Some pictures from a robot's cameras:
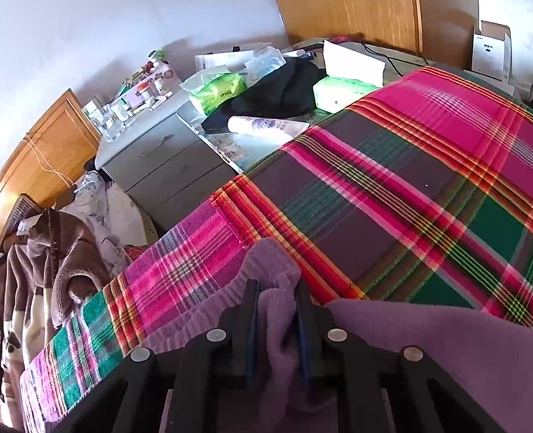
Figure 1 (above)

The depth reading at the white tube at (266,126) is 42.2 cm.
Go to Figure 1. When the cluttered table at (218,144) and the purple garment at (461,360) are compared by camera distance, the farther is the cluttered table.
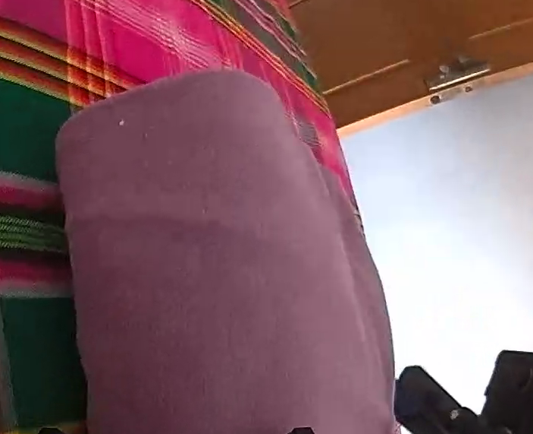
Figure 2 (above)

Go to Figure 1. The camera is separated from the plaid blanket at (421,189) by 14.2 cm.
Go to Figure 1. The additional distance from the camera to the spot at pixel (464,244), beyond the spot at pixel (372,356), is 4.9 cm.
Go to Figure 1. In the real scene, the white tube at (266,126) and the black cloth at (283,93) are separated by 11.6 cm, point to point.
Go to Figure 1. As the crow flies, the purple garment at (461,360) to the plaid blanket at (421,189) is 11.0 cm.
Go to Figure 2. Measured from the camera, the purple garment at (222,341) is 12.4 cm away.
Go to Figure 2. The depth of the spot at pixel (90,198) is 12.9 cm.
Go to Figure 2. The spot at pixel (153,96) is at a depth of 14.4 cm.
